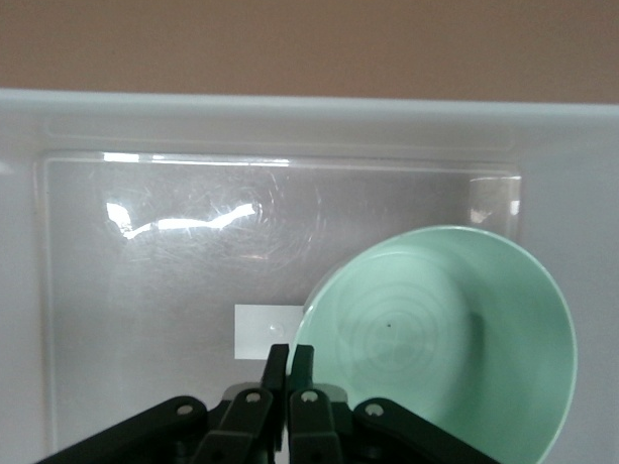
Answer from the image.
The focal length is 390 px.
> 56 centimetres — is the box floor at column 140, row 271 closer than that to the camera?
yes
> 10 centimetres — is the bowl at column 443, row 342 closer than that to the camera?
no
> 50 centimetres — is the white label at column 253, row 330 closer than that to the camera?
yes
